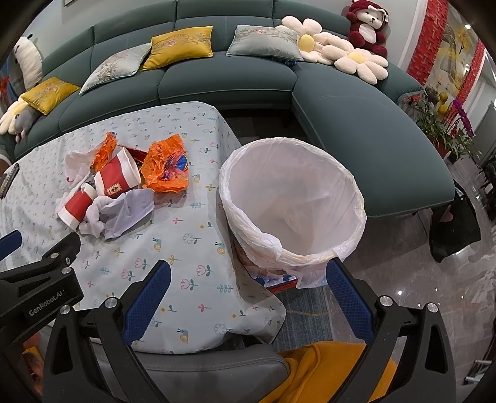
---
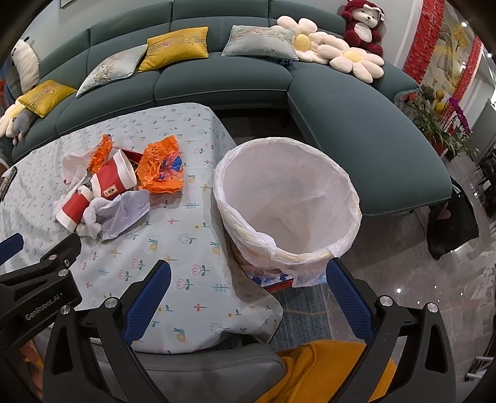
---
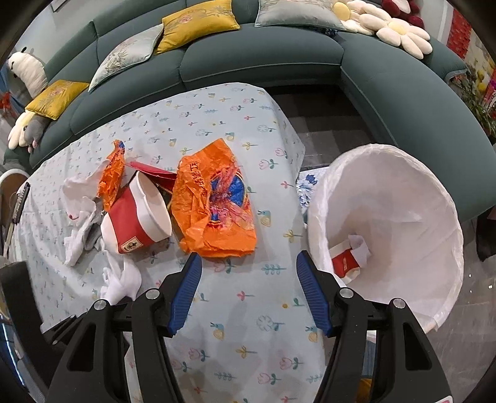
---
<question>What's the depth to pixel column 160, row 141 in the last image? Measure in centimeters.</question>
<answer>about 29.2 centimeters</answer>
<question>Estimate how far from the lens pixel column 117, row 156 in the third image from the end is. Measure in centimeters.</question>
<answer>about 29.2 centimeters</answer>
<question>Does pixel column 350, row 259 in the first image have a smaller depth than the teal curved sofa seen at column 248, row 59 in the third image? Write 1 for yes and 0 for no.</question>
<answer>0</answer>
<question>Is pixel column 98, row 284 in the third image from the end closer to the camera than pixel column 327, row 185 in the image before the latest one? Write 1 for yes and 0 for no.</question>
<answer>1</answer>
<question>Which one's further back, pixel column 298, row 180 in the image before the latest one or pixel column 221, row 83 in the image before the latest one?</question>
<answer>pixel column 221, row 83 in the image before the latest one</answer>
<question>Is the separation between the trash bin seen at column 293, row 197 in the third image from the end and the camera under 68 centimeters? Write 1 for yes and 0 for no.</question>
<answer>1</answer>
